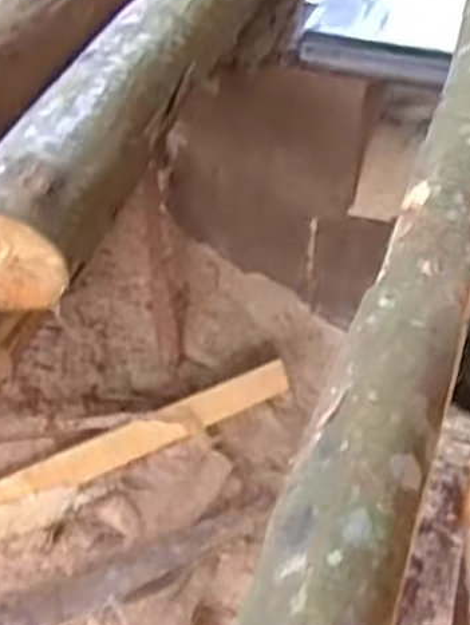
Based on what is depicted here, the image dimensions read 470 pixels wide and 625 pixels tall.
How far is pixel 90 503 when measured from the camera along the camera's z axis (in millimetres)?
1597

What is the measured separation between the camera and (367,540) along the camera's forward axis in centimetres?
71.4

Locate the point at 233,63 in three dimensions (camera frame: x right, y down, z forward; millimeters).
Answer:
(2, -459, 1696)

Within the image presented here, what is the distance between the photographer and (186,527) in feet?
5.310

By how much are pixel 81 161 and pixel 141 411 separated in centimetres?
72.5

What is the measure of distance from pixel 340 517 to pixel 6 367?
856mm

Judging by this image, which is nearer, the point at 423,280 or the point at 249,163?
the point at 423,280

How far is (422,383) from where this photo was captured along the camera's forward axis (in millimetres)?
837

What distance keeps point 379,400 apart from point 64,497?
91.1cm

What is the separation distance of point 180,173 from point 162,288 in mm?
244

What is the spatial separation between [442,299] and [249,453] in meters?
0.931

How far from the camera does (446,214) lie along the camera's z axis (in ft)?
3.283

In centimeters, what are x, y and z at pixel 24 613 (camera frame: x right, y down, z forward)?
(-33.7, 49.0, 147.9)

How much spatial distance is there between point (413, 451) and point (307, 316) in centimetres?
118.1

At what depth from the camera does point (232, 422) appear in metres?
1.765

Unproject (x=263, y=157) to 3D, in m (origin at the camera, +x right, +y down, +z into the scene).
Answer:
(0.060, -0.309, 1.818)

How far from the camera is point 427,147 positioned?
3.837 ft

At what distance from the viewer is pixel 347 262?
1882 millimetres

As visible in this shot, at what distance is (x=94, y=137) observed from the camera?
3.659ft
